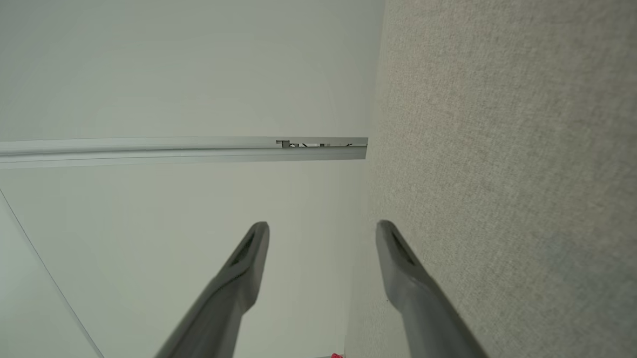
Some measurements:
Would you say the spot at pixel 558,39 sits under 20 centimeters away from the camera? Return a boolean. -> true
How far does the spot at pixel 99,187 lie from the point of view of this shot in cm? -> 60.7 centimeters
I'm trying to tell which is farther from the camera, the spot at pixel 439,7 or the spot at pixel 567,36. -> the spot at pixel 439,7
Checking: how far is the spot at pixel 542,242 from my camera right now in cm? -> 12.1 centimeters
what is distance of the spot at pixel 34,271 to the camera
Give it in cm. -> 65.7 centimeters
